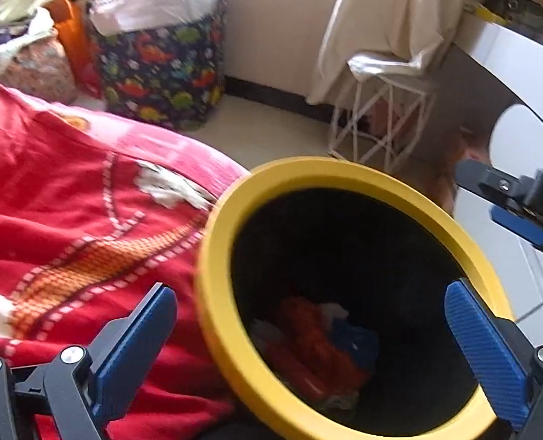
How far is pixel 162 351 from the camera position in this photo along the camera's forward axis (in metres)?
0.196

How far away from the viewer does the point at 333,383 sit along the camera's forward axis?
1.101ft

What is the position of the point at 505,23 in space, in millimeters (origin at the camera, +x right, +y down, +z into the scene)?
(827, -703, 798)

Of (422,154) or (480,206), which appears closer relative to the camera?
(480,206)

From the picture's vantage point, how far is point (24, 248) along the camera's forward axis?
0.202 m

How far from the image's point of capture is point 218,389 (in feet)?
0.720

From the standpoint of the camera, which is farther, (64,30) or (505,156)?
(64,30)

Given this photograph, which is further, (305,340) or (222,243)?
(305,340)

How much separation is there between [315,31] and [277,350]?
1272 mm

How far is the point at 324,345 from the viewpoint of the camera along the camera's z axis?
0.359 meters

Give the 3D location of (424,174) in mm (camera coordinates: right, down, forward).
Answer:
(668, -196, 1326)

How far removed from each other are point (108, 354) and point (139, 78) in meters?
1.182

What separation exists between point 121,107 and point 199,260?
1.197 meters

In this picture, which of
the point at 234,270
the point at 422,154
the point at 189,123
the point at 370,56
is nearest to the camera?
the point at 234,270

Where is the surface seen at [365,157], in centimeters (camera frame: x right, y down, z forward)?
(36.1, -24.1, 121.8)

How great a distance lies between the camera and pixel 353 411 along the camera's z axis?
343mm

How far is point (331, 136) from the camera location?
1.323 m

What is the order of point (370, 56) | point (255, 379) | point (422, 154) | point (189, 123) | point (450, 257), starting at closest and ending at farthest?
point (255, 379) → point (450, 257) → point (370, 56) → point (189, 123) → point (422, 154)

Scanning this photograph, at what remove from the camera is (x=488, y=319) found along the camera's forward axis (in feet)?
0.266

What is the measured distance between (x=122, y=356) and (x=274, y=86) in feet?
4.946

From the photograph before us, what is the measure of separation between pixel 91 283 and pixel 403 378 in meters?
0.314

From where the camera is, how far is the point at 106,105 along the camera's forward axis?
3.986ft

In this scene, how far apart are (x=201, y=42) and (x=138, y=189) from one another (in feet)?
3.116
